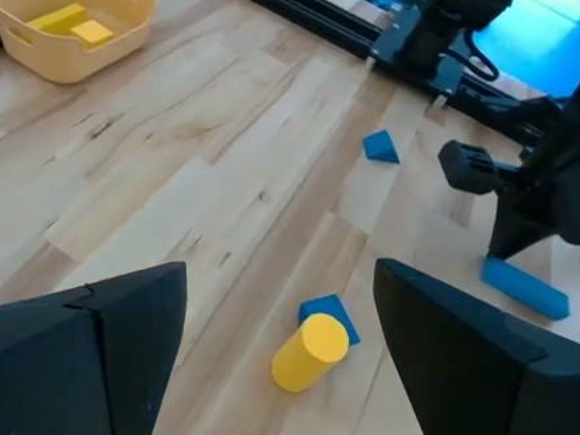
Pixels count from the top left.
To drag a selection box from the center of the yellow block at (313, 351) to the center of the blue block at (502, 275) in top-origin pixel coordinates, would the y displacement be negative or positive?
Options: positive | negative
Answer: negative
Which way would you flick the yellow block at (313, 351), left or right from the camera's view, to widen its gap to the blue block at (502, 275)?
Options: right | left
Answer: left
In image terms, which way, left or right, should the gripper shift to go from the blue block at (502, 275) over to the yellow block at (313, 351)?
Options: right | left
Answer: left
